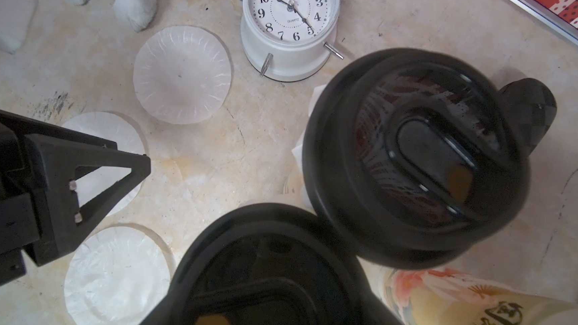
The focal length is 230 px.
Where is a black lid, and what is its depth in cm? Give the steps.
Pixel: (415, 163)
Edges: (361, 58), (456, 255)
Apparent size = sqrt((456 - 361)^2 + (255 - 58)^2) = 219 px
True size ≈ 6.8 cm
Distance = focal length * true size / apparent size = 230 * 6.8 / 219 = 7.1 cm
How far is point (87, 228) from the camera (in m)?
0.136
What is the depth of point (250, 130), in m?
0.257
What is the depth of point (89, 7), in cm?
26.3
